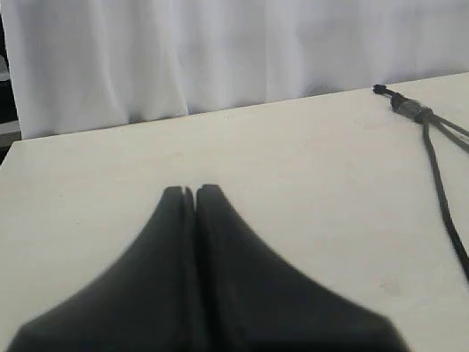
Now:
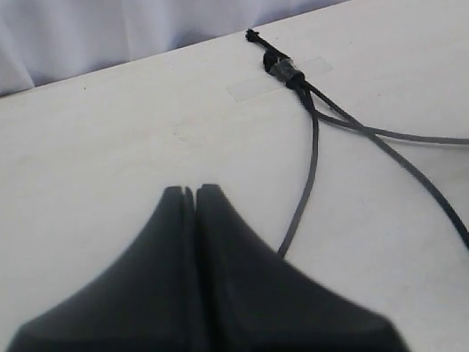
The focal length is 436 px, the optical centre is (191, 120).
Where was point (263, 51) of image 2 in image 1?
[390, 97]
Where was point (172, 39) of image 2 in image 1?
[304, 89]
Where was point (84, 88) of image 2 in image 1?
[228, 117]
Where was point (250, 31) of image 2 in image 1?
[377, 85]
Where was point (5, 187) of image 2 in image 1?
[163, 167]
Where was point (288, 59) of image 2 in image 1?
[415, 100]
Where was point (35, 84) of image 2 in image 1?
[189, 113]
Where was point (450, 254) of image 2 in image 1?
out of view
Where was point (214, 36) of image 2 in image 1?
[343, 89]
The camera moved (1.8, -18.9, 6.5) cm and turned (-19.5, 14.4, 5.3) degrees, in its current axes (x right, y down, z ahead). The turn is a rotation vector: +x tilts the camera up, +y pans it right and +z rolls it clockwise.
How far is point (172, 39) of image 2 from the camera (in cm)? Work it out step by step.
Match in image 1: (304, 89)
Lens distortion: small
Corrected for the turn = (304, 89) rotated by (19.5, -14.4, -5.3) degrees = (185, -73)
Disparity in y = -73 - 39 = -112 px
Pixels from centre = -73 - 120 = -193 px
Depth = (focal length × move down - pixels from centre × move ahead) / disparity = (436 × (-18.9) - (-193) × 6.5) / (-112) = (-8240.4 - (-1254.5)) / (-112) = -6985.9 / (-112) = 62.4 cm
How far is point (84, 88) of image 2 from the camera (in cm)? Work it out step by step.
Match in image 1: (228, 117)
Lens distortion: small
Corrected for the turn = (228, 117) rotated by (19.5, -14.4, -5.3) degrees = (108, -38)
Disparity in y = -38 - 88 = -126 px
Pixels from centre = -38 - 120 = -158 px
Depth = (focal length × move down - pixels from centre × move ahead) / disparity = (436 × (-18.9) - (-158) × 6.5) / (-126) = (-8240.4 - (-1027)) / (-126) = -7213.4 / (-126) = 57.2 cm
